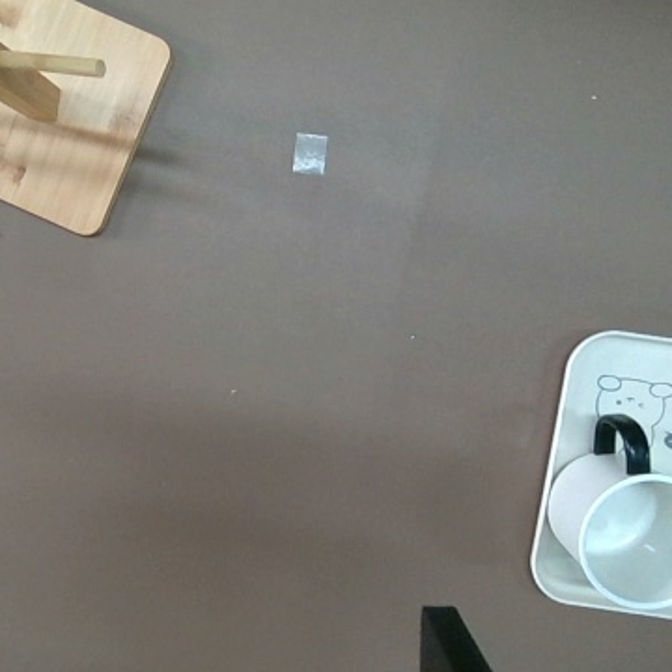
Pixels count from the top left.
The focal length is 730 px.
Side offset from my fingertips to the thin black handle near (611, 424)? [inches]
10.5 in to the right.
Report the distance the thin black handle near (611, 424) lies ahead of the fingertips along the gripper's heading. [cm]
35.7 cm.
